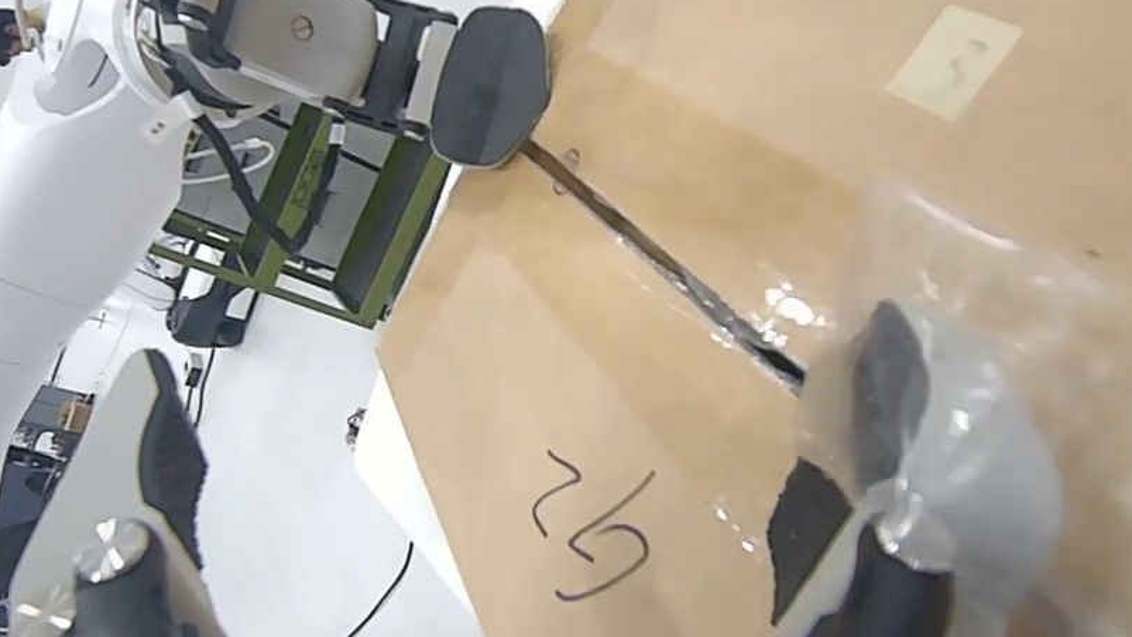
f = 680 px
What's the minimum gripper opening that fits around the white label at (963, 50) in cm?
2.1 centimetres
